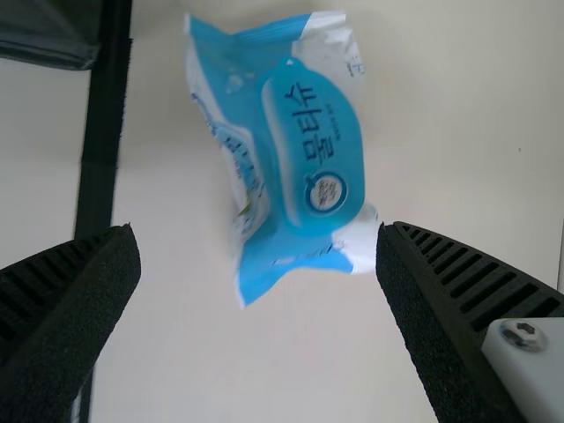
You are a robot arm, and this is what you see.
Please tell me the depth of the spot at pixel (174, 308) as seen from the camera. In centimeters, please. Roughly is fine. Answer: 20 cm.
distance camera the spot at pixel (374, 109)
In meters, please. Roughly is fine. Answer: 0.22 m.
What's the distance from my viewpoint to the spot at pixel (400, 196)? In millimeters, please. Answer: 225 mm.
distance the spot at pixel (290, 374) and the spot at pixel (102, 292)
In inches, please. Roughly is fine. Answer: 6 in.
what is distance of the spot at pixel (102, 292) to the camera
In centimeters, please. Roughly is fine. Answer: 9 cm.
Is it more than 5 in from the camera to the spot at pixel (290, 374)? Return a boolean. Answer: True
